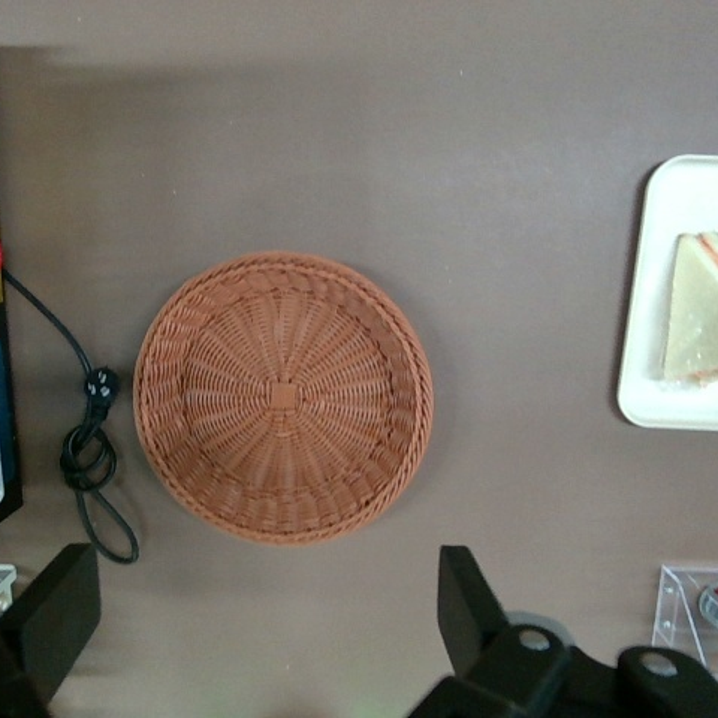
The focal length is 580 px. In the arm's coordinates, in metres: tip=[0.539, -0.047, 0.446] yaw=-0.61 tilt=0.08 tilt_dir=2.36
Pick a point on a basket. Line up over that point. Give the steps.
Basket: pixel (284, 382)
Going straight down, the gripper lands at: (335, 353)
Error right in the picture ≈ -0.053 m
Error up in the picture ≈ -0.029 m
Picture right, in the arm's axes = (cos(yaw), sin(yaw)) = (cos(-0.61), sin(-0.61)) = (0.820, -0.573)
Picture up, in the arm's axes = (-sin(yaw), cos(yaw)) = (0.573, 0.820)
Move = error right * picture right + error up * picture up = -0.053 * (0.820, -0.573) + (-0.029) * (0.573, 0.820) = (-0.060, 0.007) m
Goal = tip + move = (0.539, -0.047) + (-0.060, 0.007) = (0.479, -0.040) m
Distance to move = sqrt((-0.060)^2 + 0.007^2) = 0.060 m
Lined up to begin with (within 0.02 m)? 0.060 >= 0.02, so no
